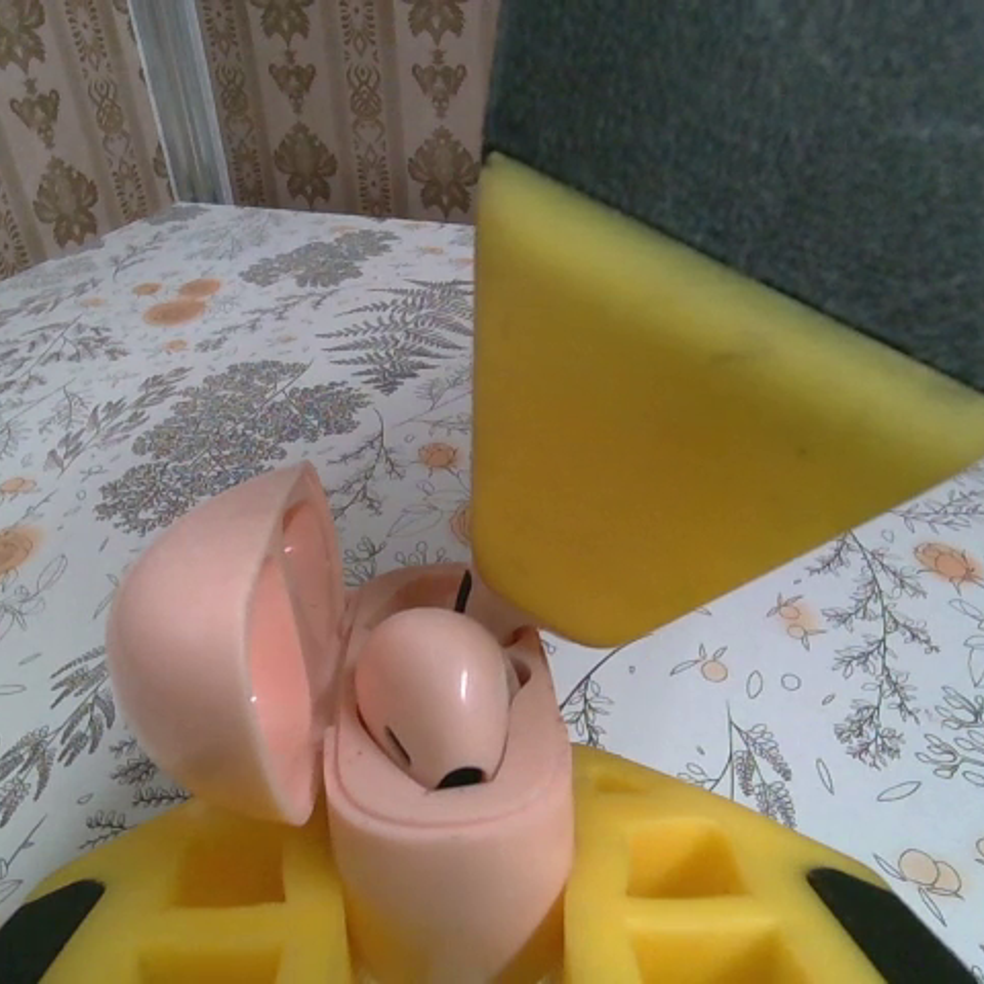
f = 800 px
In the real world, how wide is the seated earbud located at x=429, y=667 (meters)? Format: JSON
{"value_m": 0.012}
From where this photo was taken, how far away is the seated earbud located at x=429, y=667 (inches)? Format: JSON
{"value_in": 2.5}
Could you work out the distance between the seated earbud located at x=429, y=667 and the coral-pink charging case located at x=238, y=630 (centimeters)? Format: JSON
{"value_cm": 1.5}
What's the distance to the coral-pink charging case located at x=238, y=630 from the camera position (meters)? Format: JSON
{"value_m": 0.057}
